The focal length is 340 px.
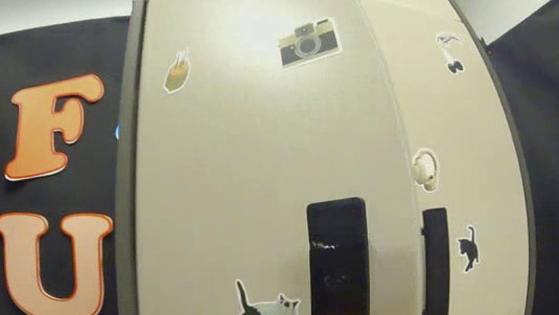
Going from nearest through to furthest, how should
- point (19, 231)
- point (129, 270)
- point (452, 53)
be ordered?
point (129, 270) < point (452, 53) < point (19, 231)

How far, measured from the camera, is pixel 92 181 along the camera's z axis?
71.5 cm

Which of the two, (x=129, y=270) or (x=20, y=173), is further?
(x=20, y=173)

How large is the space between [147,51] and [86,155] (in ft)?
1.68

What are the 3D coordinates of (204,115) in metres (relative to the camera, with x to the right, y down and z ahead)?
(-0.068, -0.044, 0.300)

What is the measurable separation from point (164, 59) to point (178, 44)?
0.96 inches

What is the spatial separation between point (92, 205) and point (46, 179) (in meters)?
0.15

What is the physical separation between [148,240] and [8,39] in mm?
1024

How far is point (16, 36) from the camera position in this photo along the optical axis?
30.26 inches

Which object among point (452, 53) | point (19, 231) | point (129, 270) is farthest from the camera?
point (19, 231)

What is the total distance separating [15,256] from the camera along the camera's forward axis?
23.43 inches

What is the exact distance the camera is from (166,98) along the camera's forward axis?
325 mm

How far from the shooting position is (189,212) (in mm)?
279

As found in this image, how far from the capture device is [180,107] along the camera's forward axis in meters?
0.31

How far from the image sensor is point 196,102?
1.010 feet

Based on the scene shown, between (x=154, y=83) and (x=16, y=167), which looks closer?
(x=154, y=83)

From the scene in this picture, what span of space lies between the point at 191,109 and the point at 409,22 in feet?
1.18

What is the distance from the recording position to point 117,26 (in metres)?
0.86

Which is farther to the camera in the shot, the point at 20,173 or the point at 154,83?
the point at 20,173

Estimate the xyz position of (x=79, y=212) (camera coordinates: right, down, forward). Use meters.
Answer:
(-0.472, 0.149, 0.684)

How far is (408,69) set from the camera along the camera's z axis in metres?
0.41

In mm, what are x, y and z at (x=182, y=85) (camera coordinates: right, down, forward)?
(-96, -84, 321)

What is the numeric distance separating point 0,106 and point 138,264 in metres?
0.80
